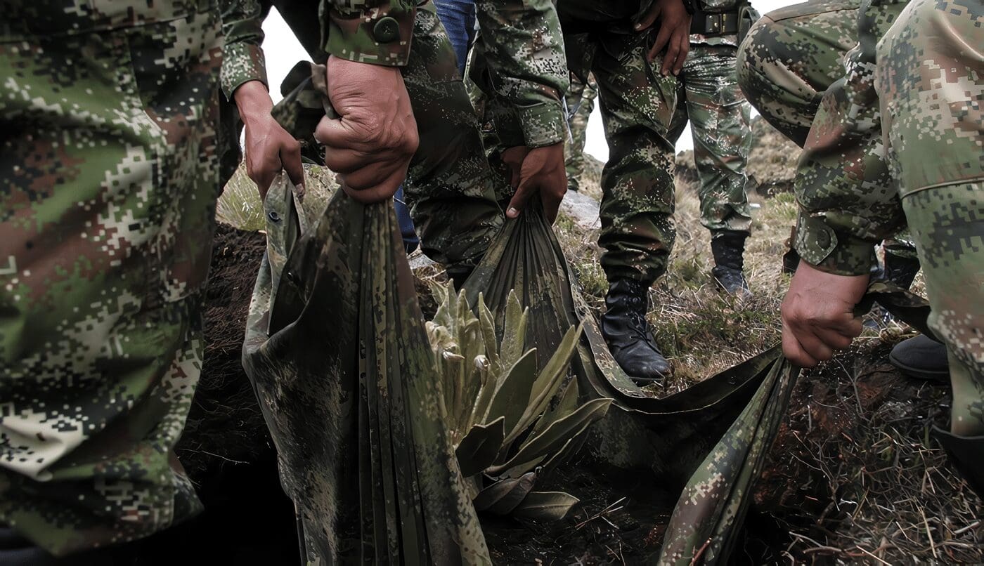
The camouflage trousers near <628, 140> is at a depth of 313 cm.
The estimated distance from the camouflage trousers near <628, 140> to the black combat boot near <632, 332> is 51 cm.
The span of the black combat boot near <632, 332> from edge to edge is 12 cm.
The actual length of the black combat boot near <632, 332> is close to 29 cm.
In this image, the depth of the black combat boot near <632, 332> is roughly 313 cm.
